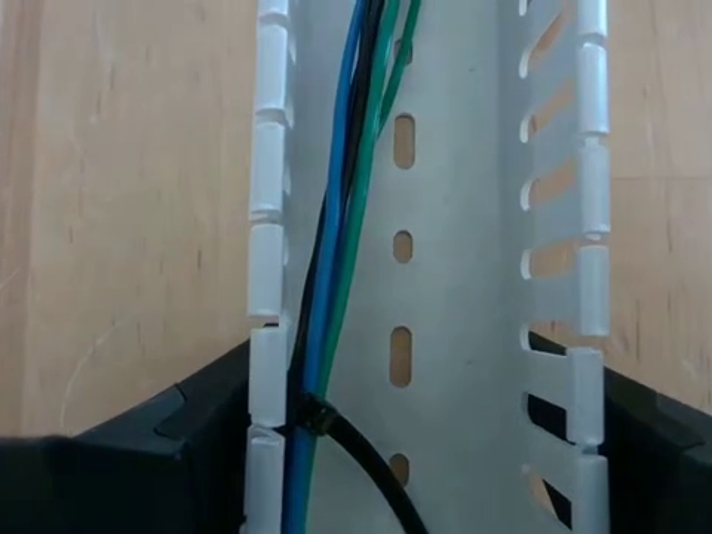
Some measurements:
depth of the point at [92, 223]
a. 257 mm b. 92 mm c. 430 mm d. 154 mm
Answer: b. 92 mm
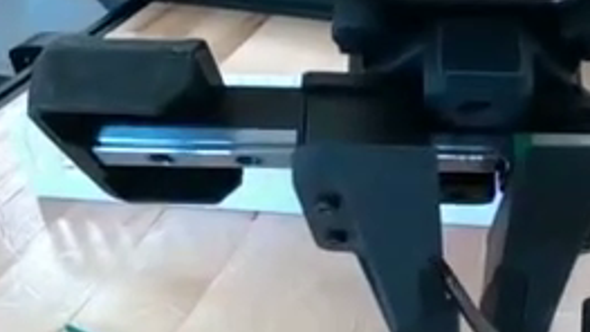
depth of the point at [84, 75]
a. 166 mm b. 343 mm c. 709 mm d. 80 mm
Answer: a. 166 mm
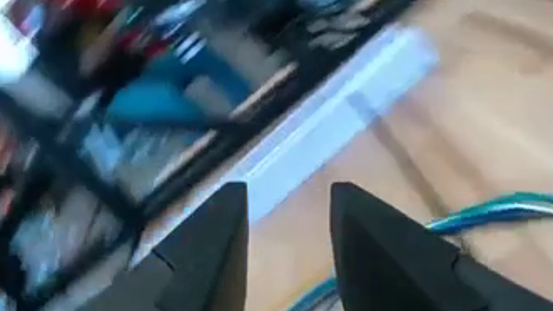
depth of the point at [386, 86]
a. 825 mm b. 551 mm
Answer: b. 551 mm
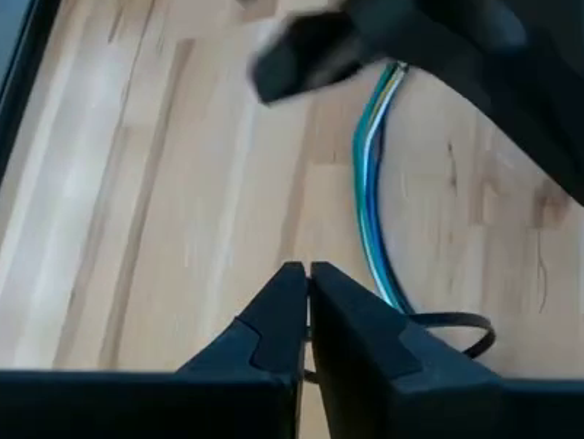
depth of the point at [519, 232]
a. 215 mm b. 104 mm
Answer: a. 215 mm
